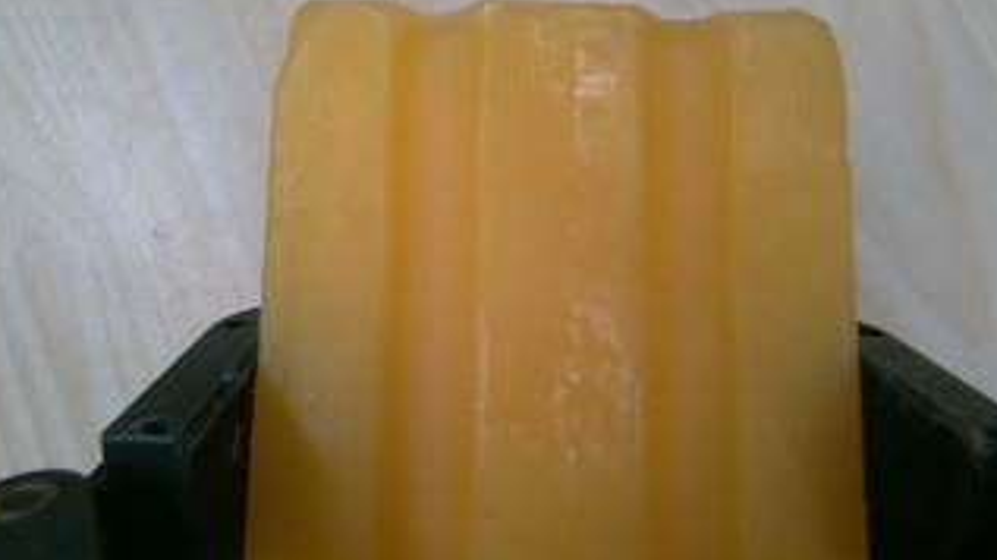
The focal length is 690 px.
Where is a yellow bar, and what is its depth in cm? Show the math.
Location: (558, 473)
Edges: (262, 336), (853, 336)
Size in pixels = 853 − 262 = 591 px
True size ≈ 6.8 cm
Depth = focal length × true size / size in pixels = 690 × 6.8 / 591 = 7.9 cm
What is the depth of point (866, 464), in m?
0.077
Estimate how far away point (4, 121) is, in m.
0.141
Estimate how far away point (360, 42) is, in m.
0.081
